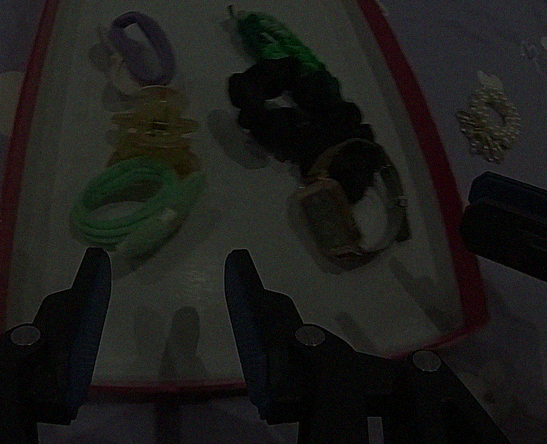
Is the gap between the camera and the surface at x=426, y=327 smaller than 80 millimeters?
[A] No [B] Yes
A
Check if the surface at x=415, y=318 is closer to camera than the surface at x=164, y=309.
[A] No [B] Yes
A
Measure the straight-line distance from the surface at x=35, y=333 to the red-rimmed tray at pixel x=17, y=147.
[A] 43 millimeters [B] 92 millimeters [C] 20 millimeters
B
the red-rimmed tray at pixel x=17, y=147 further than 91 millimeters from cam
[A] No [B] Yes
B
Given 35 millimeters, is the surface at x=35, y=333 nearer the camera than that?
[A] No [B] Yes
A
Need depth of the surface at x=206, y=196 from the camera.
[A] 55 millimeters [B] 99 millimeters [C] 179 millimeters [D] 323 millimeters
C
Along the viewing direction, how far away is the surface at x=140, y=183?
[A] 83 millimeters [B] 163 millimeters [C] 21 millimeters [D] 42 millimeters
B
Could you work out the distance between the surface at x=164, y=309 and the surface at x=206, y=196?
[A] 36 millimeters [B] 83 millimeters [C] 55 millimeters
C
